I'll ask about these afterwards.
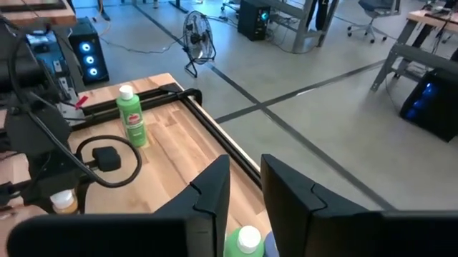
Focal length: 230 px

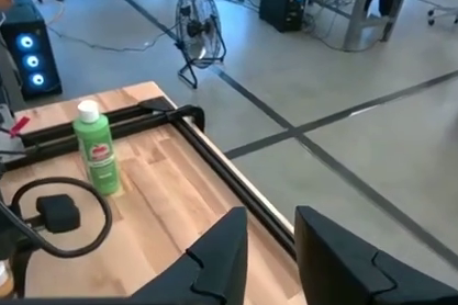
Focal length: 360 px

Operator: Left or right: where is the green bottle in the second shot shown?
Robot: Left.
